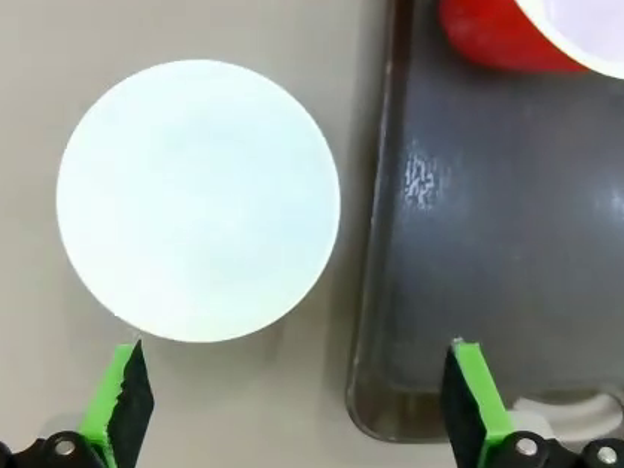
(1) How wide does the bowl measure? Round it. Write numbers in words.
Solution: twelve centimetres
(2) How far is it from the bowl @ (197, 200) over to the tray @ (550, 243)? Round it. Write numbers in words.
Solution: nineteen centimetres
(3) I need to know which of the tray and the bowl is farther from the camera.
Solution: the tray
